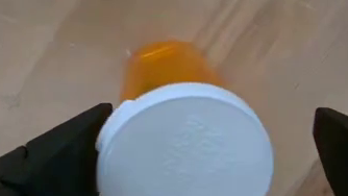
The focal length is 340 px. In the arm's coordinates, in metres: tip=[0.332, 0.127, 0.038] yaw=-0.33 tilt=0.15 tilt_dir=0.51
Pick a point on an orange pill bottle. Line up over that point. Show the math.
Orange pill bottle: at (185, 156)
Going straight down, the gripper lands at: (220, 124)
Gap right in the image ≈ -0.014 m
Gap up in the image ≈ 0.004 m
Image right, in the arm's axes = (cos(yaw), sin(yaw)) = (cos(-0.33), sin(-0.33)) = (0.946, -0.324)
Image up, in the arm's axes = (-sin(yaw), cos(yaw)) = (0.324, 0.946)
Move = gap right × image right + gap up × image up = -0.014 × (0.946, -0.324) + 0.004 × (0.324, 0.946) = (-0.012, 0.008) m
Goal = tip + move = (0.332, 0.127) + (-0.012, 0.008) = (0.320, 0.135) m
Length of the move = √((-0.012)² + 0.008²) = 0.014 m
Lined up before moving (within 0.02 m)? 0.014 < 0.02, so yes
